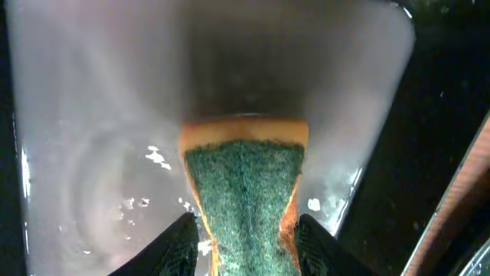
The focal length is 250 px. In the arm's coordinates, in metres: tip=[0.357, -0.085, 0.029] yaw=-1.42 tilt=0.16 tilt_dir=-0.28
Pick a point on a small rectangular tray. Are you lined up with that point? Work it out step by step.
Small rectangular tray: at (93, 115)
Going straight down, the gripper lands at: (244, 226)
Gap right in the picture ≈ -0.068 m
Gap up in the picture ≈ 0.036 m
Picture right, in the arm's axes = (cos(yaw), sin(yaw)) = (cos(-1.42), sin(-1.42)) = (0.150, -0.989)
Picture up, in the arm's axes = (-sin(yaw), cos(yaw)) = (0.989, 0.150)
Move = gap right × picture right + gap up × picture up = -0.068 × (0.150, -0.989) + 0.036 × (0.989, 0.150) = (0.025, 0.073) m
Target = tip + move = (0.357, -0.085) + (0.025, 0.073) = (0.382, -0.012) m
Distance to move = √(0.025² + 0.073²) = 0.077 m
Lined up (within 0.02 m)? 0.077 ≥ 0.02, so no
